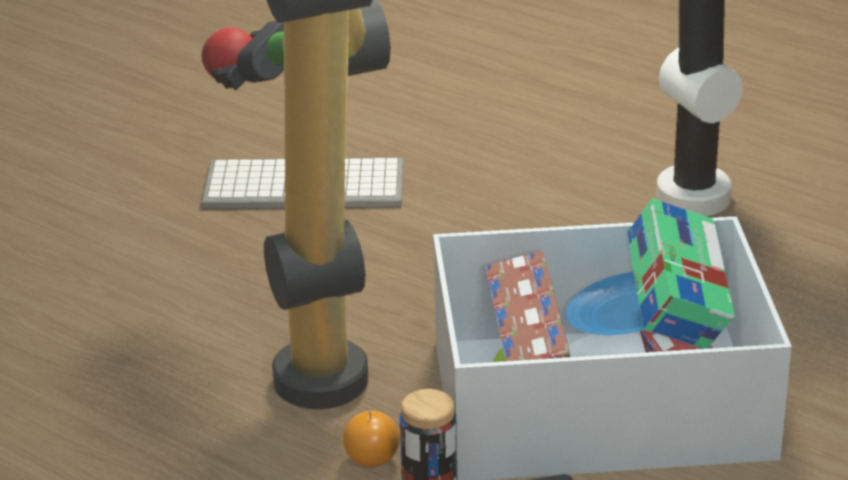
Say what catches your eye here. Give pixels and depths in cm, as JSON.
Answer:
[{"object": "keyboard", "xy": [268, 183], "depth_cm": 297.2}, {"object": "box", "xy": [527, 309], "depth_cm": 242.7}]

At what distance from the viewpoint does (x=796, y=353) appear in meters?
2.594

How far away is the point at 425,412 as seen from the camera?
7.520ft

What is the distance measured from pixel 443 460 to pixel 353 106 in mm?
1031

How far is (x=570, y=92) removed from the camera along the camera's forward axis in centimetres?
324.3

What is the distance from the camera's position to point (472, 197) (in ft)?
9.704

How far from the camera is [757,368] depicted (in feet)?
7.632

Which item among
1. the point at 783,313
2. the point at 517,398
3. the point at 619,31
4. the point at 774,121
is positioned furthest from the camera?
the point at 619,31

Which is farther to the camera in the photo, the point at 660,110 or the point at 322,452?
the point at 660,110

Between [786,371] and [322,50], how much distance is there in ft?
2.211

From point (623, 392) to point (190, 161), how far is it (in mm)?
1004

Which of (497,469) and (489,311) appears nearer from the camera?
(497,469)

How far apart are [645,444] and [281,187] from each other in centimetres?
83.0

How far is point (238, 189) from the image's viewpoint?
2.958 m

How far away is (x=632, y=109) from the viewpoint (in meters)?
3.188

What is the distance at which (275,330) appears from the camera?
2664 mm

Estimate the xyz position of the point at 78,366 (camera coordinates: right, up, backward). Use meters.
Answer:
(-0.460, -0.169, -2.601)

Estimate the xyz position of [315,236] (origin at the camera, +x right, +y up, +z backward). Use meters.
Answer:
(-0.133, 0.004, -2.385)
